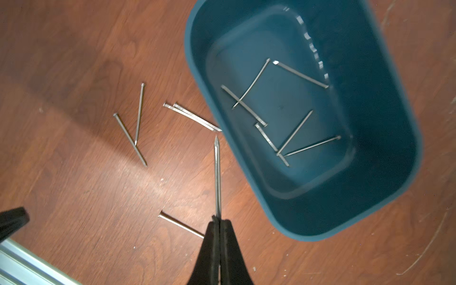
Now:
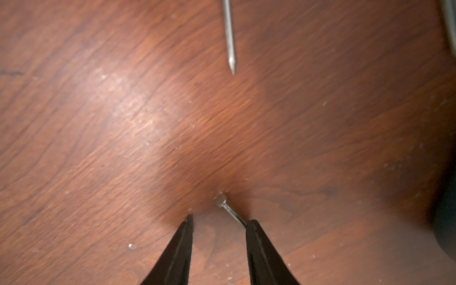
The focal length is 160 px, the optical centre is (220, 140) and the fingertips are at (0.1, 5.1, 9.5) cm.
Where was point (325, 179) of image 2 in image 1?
[201, 188]
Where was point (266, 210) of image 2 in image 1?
[183, 211]
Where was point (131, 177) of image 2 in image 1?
[126, 213]
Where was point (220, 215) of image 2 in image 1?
[163, 220]
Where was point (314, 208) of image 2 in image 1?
[204, 202]
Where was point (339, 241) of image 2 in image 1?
[230, 215]
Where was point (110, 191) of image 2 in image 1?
[120, 223]
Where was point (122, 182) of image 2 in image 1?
[124, 217]
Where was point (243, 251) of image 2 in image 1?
[185, 236]
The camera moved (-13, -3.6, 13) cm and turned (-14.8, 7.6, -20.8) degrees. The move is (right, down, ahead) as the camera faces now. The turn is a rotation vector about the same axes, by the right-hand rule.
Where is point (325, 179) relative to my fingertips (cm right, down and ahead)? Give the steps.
Same point in image 1: (201, 188)
Lens distortion: small
With the camera's turn undone = (201, 188) rotated by (14.8, -7.6, 20.8) degrees = (172, 133)
Disparity in x = 172 - 325 = -153 px
Pixels from centre = 172 - 220 = -48 px
Depth = (focal length * move right - pixels from centre * move ahead) / disparity = (160 * (-13) - (-48) * 13) / (-153) = (-2080 - (-624)) / (-153) = -1456 / (-153) = 9.5 cm
Right of the camera = (x - centre x) * depth / focal length = (325 - 220) * 9.5 / 160 = 6.2 cm
Down from the camera = (y - centre y) * depth / focal length = (179 - 140) * 9.5 / 160 = 2.3 cm
From the fingertips = (right, down, depth) - fingertips = (6.2, 2.3, 9.5) - (0.1, 5.1, 9.5) = (6.1, -2.8, 0.0) cm
Would closing now pinch that exact spot? no
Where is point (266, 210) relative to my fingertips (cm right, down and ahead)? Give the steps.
Same point in image 1: (183, 211)
Lens distortion: small
With the camera's turn undone = (183, 211) rotated by (14.8, -7.6, 20.8) degrees = (148, 148)
Disparity in x = 148 - 266 = -118 px
Pixels from centre = 148 - 220 = -72 px
Depth = (focal length * move right - pixels from centre * move ahead) / disparity = (160 * (-13) - (-72) * 13) / (-118) = (-2080 - (-936)) / (-118) = -1144 / (-118) = 9.7 cm
Right of the camera: about 2.7 cm
Down from the camera: about 4.0 cm
From the fingertips = (right, down, depth) - fingertips = (2.7, 4.0, 9.7) - (0.1, 5.1, 9.5) = (2.6, -1.1, 0.2) cm
Would closing now pinch that exact spot? maybe
